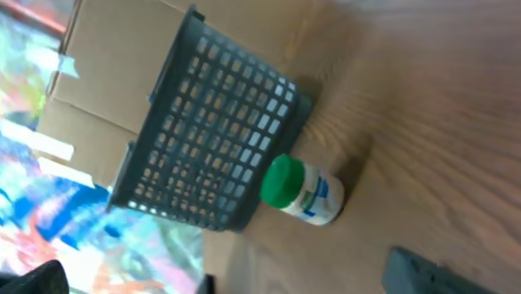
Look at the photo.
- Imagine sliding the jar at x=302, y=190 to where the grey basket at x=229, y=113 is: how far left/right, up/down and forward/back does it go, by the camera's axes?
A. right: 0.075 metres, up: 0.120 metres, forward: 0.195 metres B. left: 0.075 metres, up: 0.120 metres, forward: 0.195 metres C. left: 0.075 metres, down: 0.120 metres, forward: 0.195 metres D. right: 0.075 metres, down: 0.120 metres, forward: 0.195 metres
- B. left: 0.075 metres, up: 0.120 metres, forward: 0.195 metres
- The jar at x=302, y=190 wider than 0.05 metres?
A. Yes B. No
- A. Yes
